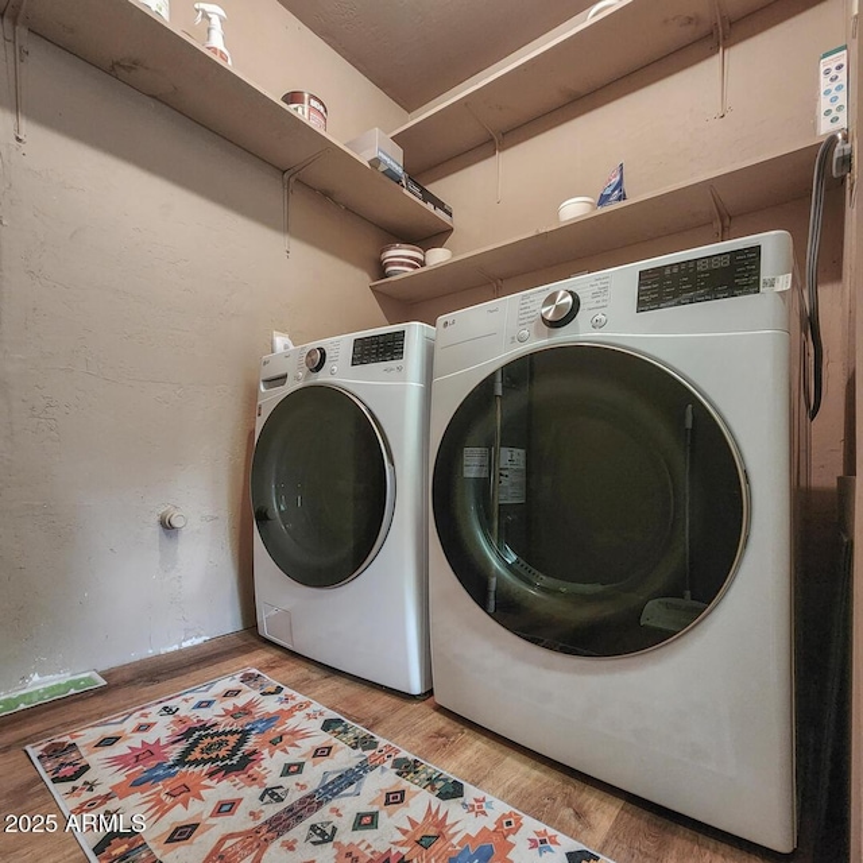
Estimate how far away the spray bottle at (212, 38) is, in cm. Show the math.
Edges: (195, 3), (230, 65)
True span ≈ 20.2 cm
Span in pixels = √((230 − 195)² + (65 − 3)²) = 71 px
Focal length ≈ 470 px
Distance from the camera = focal length × true span / span in pixels = 470 × 20.2 / 71 = 133.7 cm
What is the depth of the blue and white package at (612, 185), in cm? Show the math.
Edges: (623, 163), (598, 208)
True span ≈ 16.0 cm
Span in pixels = √((623 − 598)² + (208 − 163)²) = 51 px
Distance from the camera = focal length × true span / span in pixels = 470 × 16.0 / 51 = 147.5 cm
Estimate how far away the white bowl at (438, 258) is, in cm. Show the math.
Edges: (424, 260), (452, 252)
True span ≈ 11.8 cm
Span in pixels = √((452 − 424)² + (260 − 252)²) = 29 px
Distance from the camera = focal length × true span / span in pixels = 470 × 11.8 / 29 = 191.2 cm
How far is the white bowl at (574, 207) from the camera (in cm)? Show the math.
Edges: (557, 213), (595, 200)
True span ≈ 12.8 cm
Span in pixels = √((595 − 557)² + (213 − 200)²) = 40 px
Distance from the camera = focal length × true span / span in pixels = 470 × 12.8 / 40 = 150.4 cm
